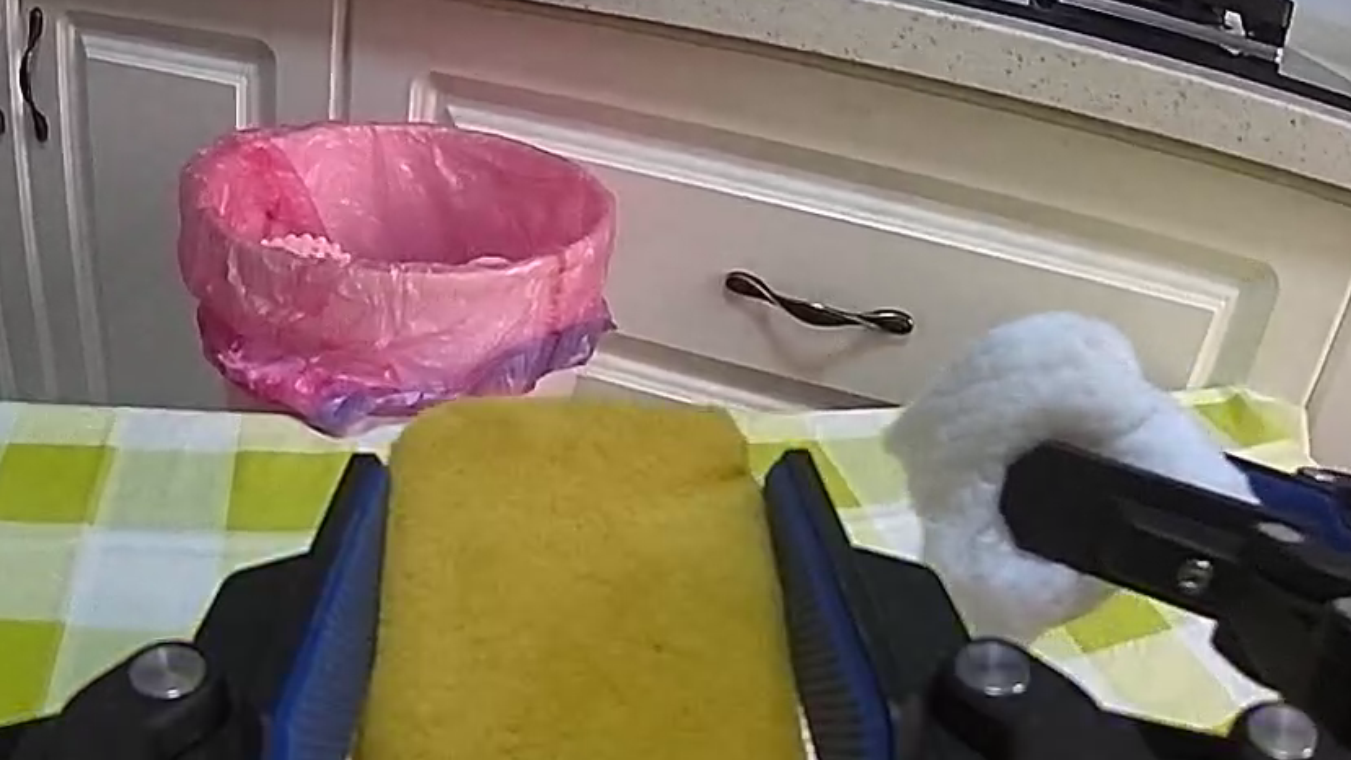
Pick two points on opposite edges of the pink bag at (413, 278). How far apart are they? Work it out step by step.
True size: about 22.3 cm
Edges: (183, 278), (603, 278)
Size in pixels = 603 - 183 = 420 px
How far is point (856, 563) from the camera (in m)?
0.096
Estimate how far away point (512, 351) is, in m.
0.503
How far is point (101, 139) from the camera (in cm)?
84.7
